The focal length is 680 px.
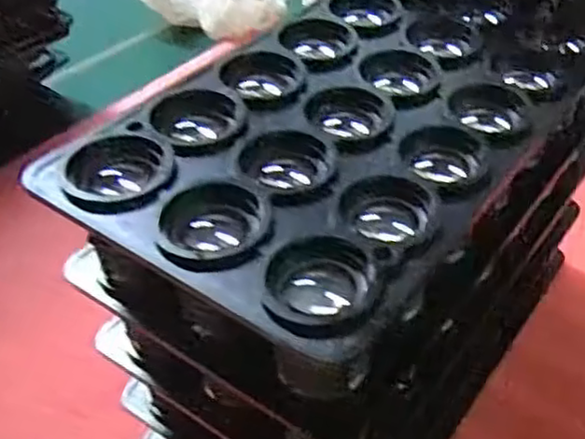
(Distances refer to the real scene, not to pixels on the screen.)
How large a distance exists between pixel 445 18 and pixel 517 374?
0.16 meters

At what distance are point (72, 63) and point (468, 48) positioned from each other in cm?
31.2

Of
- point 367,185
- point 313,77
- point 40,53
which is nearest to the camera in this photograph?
point 367,185

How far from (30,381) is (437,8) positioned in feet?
1.20

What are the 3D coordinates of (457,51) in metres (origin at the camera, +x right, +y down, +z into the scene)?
(0.056, -0.056, 0.224)

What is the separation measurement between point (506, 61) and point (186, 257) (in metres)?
0.12

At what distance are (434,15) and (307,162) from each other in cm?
9.2

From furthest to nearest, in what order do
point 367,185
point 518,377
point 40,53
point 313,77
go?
point 40,53 → point 518,377 → point 313,77 → point 367,185

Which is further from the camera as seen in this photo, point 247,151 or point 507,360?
point 507,360

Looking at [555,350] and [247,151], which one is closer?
[247,151]

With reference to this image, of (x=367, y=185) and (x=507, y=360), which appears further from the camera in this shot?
(x=507, y=360)

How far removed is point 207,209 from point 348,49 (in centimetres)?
8.2

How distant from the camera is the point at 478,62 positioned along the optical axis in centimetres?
21.8

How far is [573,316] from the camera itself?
12.13 inches

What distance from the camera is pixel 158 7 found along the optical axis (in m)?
0.53

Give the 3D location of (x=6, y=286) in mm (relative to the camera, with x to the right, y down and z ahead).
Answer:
(-168, 41, 451)

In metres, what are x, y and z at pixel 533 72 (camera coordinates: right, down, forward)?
(0.078, -0.048, 0.213)

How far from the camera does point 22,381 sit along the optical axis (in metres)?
0.47

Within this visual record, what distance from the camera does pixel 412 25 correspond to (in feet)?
0.77

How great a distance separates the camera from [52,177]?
18.3 centimetres

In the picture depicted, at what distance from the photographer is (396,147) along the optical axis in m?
0.19

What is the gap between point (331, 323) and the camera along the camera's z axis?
0.484 feet

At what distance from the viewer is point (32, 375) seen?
0.47 metres
